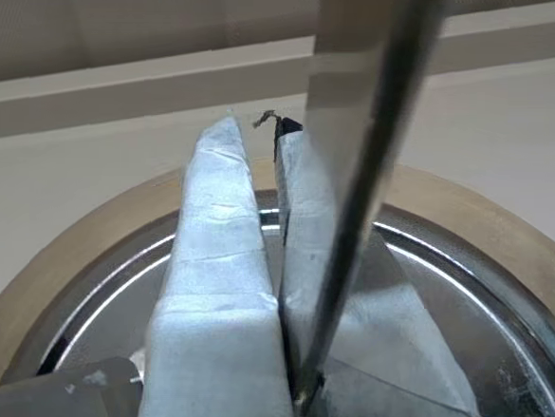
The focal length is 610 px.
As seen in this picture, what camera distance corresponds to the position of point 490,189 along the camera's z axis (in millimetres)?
299

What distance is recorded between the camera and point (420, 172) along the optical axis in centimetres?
29.6

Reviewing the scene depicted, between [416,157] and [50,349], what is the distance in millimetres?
189

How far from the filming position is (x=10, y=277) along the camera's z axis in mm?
261

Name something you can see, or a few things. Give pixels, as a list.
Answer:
- ladle handle (393, 12)
- lid (488, 334)

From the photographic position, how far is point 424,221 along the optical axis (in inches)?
10.90

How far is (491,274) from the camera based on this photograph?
26.6cm

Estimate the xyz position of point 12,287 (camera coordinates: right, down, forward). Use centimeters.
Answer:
(-11.5, 3.4, 25.8)

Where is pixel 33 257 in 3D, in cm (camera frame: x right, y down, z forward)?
(-10.9, 2.2, 26.5)

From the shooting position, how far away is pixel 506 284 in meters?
0.265

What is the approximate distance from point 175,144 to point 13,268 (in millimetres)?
97

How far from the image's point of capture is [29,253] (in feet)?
0.879

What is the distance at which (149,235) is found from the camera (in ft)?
0.881
